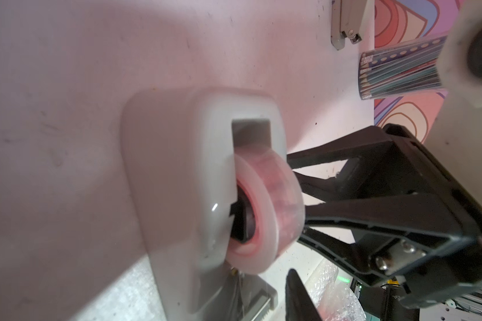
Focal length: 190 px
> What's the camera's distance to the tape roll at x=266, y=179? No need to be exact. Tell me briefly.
71 mm.
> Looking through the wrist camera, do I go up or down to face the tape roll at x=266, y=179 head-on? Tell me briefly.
Should be up.
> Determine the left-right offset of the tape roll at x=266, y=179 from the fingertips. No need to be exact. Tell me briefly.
Around 2 mm right.
